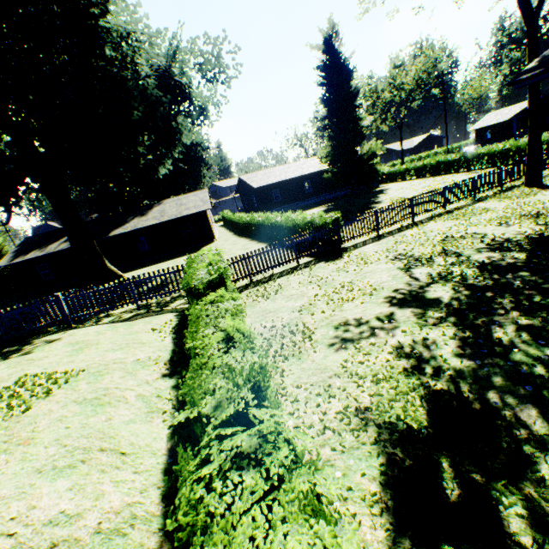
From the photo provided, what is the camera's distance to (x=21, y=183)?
76.6 feet

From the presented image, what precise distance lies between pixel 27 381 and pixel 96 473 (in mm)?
3609

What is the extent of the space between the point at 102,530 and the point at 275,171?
42.2 m

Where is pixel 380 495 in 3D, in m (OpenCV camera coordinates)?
(1.30, 2.71, 3.37)

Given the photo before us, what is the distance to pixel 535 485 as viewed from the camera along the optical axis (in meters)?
3.10

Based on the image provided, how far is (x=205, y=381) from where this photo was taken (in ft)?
12.8

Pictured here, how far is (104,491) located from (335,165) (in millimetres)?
40296

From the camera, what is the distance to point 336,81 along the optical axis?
34.2 meters

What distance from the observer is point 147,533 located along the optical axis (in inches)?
135

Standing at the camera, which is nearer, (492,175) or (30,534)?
(30,534)

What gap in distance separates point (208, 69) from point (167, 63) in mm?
2931

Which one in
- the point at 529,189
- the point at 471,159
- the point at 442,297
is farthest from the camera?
the point at 471,159

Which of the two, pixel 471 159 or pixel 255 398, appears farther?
pixel 471 159

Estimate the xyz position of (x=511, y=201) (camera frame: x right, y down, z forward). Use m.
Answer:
(12.54, -3.88, 14.51)

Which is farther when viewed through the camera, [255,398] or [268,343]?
[268,343]

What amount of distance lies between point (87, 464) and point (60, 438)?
853mm

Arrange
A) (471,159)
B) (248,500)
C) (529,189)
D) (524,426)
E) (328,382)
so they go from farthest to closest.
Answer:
(471,159), (529,189), (328,382), (524,426), (248,500)

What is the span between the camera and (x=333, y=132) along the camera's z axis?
36.8 metres

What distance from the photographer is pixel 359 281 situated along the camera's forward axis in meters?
9.66

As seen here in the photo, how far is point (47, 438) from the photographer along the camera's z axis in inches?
172

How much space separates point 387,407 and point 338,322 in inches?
120

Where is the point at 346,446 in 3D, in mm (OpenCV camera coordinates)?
(1073, 2577, 4113)

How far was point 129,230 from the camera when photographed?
2767cm
